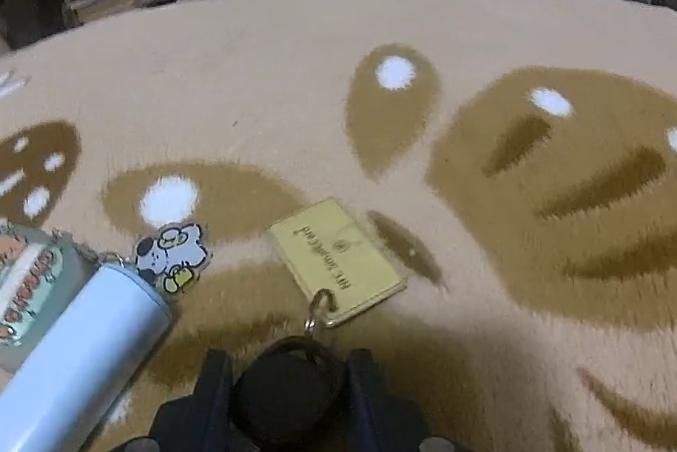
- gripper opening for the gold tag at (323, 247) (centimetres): 2.9
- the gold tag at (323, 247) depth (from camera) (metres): 0.153
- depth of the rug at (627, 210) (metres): 0.135
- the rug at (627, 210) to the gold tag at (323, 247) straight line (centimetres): 11.7
